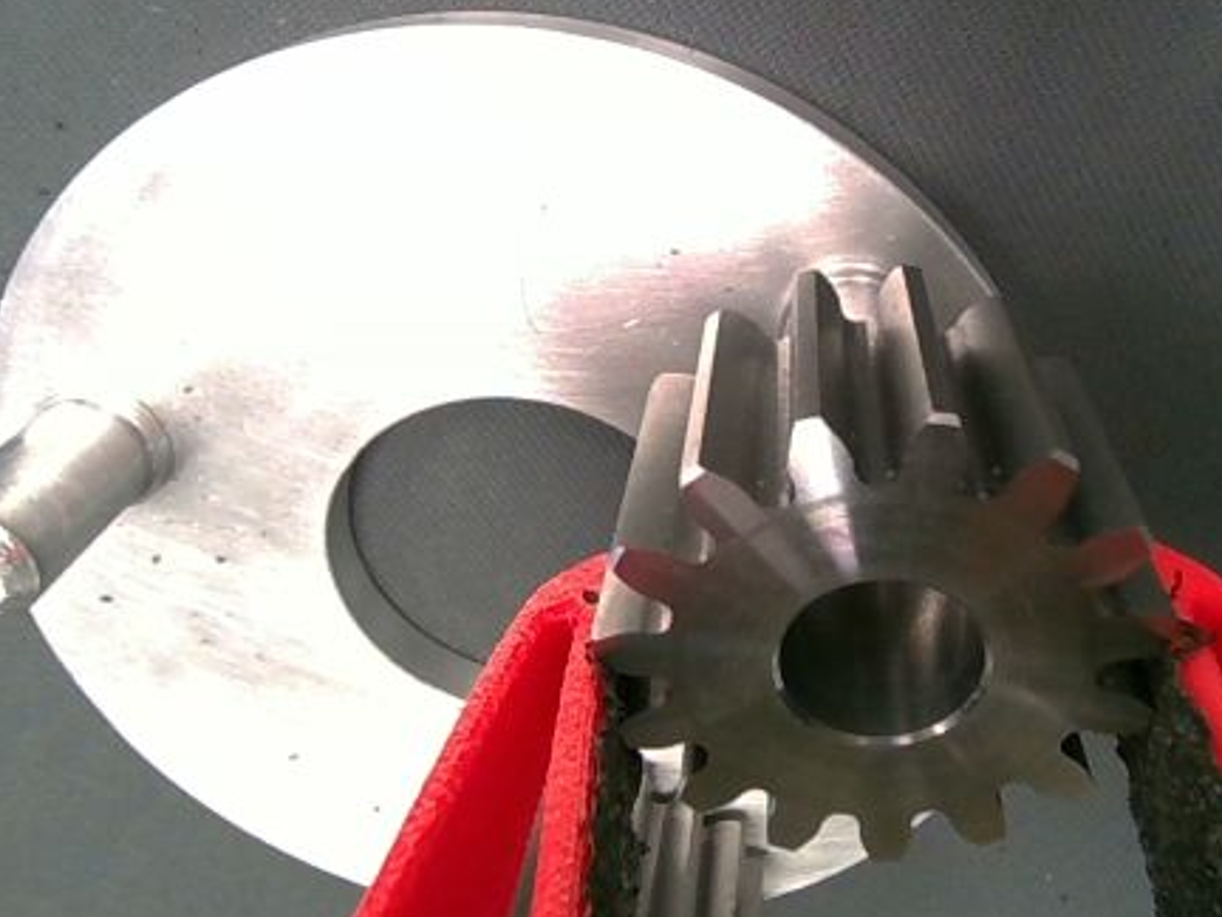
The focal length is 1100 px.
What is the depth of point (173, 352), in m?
0.131
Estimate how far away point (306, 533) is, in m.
0.143
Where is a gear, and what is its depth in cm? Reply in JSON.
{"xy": [892, 638], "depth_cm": 8.5}
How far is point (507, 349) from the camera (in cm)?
13.0
